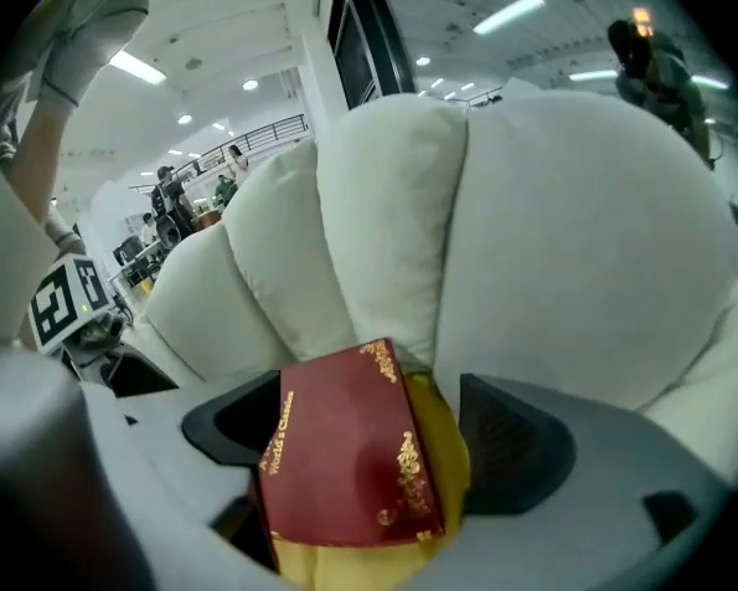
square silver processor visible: No.
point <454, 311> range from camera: 166 millimetres.
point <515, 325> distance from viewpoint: 113 millimetres.
